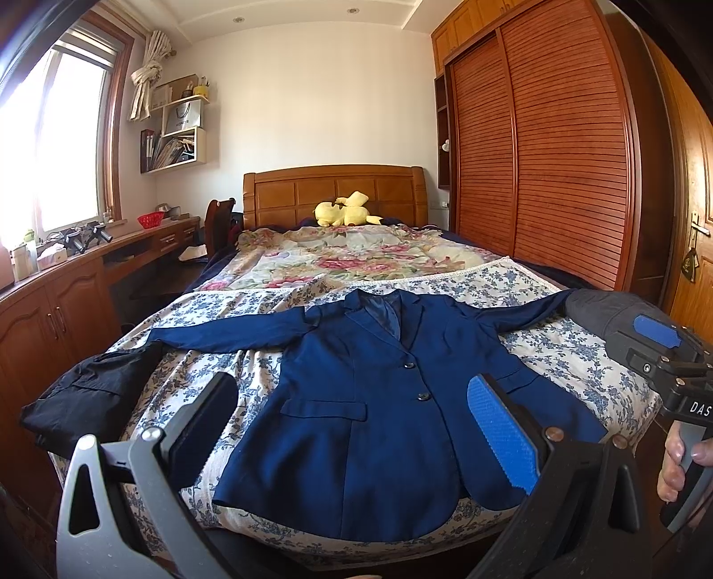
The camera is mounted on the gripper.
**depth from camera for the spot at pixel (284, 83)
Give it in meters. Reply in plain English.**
The camera is separated from the spot at pixel (284, 83) by 1.70 m.

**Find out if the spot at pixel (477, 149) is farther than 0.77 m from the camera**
Yes

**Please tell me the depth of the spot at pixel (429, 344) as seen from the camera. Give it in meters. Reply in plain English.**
The estimated depth of the spot at pixel (429, 344) from the camera is 0.57 m.

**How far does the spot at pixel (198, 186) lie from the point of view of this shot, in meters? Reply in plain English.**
The camera depth at the spot at pixel (198, 186) is 1.90 m.

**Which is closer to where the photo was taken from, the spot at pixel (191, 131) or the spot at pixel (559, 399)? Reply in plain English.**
Out of the spot at pixel (191, 131) and the spot at pixel (559, 399), closest to the camera is the spot at pixel (559, 399).

